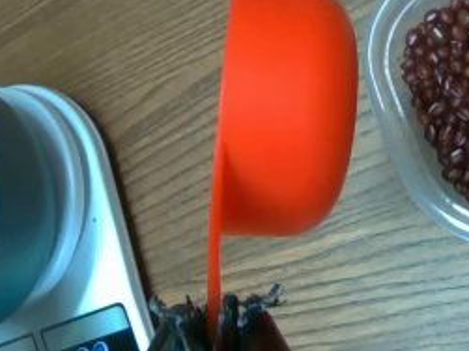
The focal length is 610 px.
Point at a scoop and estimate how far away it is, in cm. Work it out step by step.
Location: (288, 84)
Endpoints: (216, 148), (346, 162)
Apparent span = √((346 − 216)² + (162 − 148)²) = 131 px
True span ≈ 2.3 cm
Distance from the camera = focal length × true span / apparent span = 610 × 2.3 / 131 = 10.7 cm
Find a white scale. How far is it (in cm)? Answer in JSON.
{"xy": [81, 322], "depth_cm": 35.6}
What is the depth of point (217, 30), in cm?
36.1
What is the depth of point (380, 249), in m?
0.302
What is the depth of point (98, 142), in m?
0.372
